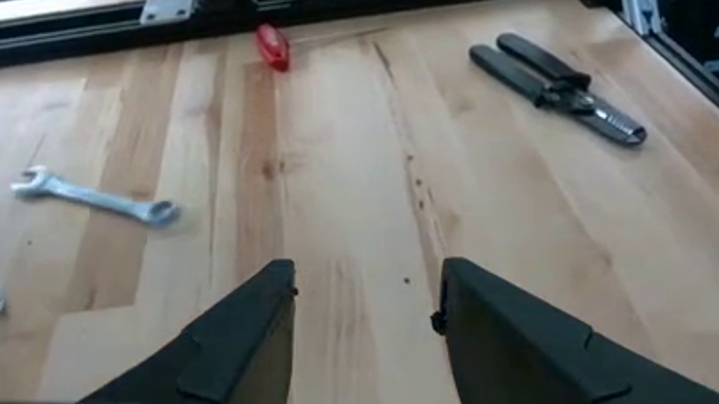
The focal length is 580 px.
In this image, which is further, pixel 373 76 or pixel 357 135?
pixel 373 76

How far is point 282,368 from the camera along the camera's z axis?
0.088 meters

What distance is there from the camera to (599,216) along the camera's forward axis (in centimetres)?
35.2

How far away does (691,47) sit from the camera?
621 millimetres

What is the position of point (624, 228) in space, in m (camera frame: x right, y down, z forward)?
(0.152, 0.015, 0.344)

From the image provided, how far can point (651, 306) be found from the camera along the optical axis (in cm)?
30.5

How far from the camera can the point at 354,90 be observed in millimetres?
471

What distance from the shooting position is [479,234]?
34.8 cm

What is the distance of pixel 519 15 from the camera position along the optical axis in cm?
54.6

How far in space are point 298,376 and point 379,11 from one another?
0.393 meters

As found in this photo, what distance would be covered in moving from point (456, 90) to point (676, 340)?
0.242 meters

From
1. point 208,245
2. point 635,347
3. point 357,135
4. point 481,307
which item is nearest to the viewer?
point 481,307

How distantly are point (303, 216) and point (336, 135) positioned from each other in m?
0.086

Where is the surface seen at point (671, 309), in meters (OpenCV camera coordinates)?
(0.156, 0.054, 0.302)

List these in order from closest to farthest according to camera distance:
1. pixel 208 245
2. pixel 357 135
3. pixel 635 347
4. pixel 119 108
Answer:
pixel 635 347, pixel 208 245, pixel 357 135, pixel 119 108

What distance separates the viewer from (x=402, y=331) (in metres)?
0.302

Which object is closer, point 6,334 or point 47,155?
point 6,334

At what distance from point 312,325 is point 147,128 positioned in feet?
0.782

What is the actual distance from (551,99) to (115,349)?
333 millimetres

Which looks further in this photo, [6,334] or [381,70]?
[381,70]

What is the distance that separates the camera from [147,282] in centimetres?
33.5

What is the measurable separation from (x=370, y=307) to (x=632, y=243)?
0.500 feet

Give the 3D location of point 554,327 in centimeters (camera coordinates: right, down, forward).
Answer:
(2.6, 1.6, 7.8)
